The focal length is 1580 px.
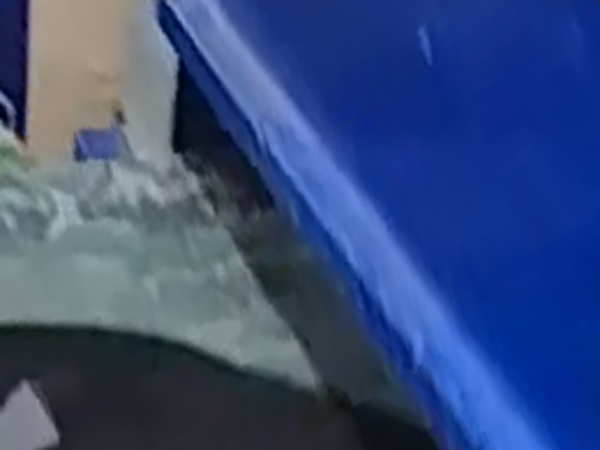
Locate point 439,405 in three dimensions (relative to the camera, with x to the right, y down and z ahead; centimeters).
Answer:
(6.3, 8.2, 71.1)

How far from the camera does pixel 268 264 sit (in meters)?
0.98

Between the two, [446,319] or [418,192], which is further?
[418,192]

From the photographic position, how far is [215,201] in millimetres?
1015

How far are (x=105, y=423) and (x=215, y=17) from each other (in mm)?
298

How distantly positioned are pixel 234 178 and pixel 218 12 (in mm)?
105

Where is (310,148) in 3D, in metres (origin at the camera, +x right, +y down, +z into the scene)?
(0.007, -0.046, 0.957)

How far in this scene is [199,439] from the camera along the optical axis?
0.82 meters

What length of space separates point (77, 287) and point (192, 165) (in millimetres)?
145

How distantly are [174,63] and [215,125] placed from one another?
2.90 inches

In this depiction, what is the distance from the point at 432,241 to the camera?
0.82 meters

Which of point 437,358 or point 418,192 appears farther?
point 418,192

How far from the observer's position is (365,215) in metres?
0.89

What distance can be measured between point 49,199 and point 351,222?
20.0 cm

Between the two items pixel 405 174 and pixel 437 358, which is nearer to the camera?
pixel 437 358

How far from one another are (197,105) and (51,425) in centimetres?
30.7

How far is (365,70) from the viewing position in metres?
0.91

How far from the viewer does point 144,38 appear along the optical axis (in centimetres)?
112.0

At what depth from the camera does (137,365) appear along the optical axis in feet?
2.77

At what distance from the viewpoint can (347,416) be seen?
0.83m

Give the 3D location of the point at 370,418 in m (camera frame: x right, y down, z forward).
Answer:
(0.037, 0.101, 0.822)
